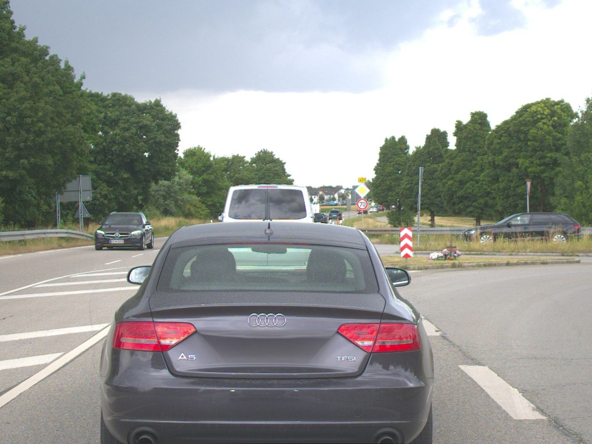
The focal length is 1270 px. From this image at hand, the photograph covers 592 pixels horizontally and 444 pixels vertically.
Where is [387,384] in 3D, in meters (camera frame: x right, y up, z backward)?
(0.44, -0.78, -6.11)

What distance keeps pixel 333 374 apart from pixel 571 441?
2.72m

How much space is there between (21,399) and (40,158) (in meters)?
47.3

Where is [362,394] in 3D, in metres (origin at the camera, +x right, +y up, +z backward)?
(0.32, -0.82, -6.10)

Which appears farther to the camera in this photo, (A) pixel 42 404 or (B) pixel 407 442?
(A) pixel 42 404

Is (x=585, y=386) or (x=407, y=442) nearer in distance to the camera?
(x=407, y=442)

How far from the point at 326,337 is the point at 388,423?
19.9 inches

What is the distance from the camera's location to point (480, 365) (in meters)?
12.2

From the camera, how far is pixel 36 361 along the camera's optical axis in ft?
40.6

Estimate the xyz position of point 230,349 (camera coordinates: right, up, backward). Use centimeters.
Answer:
(-31, -61, -605)

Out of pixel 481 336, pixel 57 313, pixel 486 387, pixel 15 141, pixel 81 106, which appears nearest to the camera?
pixel 486 387

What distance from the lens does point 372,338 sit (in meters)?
6.13

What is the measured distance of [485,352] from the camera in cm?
1328

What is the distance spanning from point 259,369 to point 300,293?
2.05 ft

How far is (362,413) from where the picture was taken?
607cm

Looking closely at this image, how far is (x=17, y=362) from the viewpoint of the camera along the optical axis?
1230 cm

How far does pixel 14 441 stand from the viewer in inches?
320

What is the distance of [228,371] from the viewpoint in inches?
240

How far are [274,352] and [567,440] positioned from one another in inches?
118

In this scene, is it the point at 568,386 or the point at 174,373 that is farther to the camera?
the point at 568,386

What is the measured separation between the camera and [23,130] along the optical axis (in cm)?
5532

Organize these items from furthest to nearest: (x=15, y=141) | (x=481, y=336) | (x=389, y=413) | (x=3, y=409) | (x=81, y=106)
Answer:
(x=81, y=106), (x=15, y=141), (x=481, y=336), (x=3, y=409), (x=389, y=413)

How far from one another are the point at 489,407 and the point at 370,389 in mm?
3663
